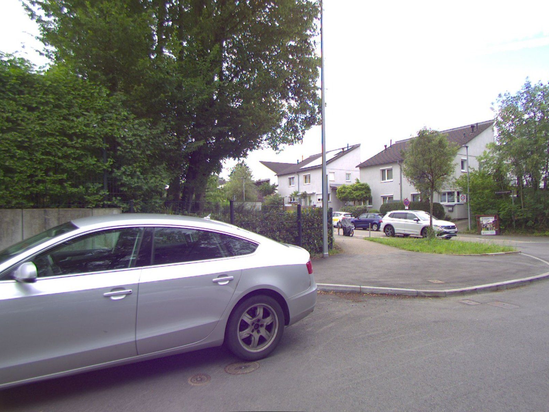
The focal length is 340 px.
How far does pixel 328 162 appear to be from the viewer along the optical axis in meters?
44.4

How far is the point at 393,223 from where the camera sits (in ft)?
70.3

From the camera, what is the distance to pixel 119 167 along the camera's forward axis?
245 inches

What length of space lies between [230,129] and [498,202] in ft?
70.5

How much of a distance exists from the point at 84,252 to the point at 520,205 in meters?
26.9

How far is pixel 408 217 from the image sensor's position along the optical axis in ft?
67.4

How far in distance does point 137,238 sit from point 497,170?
27.6 metres

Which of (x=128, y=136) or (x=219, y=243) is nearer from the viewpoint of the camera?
(x=219, y=243)

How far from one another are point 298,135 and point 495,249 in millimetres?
8458

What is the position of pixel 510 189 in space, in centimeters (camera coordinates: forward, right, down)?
(2885, 1992, -136)

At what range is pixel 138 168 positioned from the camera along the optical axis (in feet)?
23.6

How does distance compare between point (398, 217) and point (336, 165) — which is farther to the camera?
point (336, 165)

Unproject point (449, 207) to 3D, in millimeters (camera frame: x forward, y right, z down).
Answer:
(29901, 15349, 109)

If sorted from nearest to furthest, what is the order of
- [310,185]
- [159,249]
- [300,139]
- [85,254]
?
[85,254] < [159,249] < [300,139] < [310,185]

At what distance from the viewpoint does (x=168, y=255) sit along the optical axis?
14.7 feet

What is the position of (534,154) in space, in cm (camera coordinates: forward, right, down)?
(2312, 1756, -333)

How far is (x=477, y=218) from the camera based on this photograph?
24.3m

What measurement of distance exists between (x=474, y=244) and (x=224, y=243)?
1188cm

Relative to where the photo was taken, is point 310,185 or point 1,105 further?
point 310,185

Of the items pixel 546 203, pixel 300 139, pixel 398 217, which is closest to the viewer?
pixel 300 139

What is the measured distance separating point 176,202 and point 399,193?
29037 millimetres

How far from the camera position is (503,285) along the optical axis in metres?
6.96

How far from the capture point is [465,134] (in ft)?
104
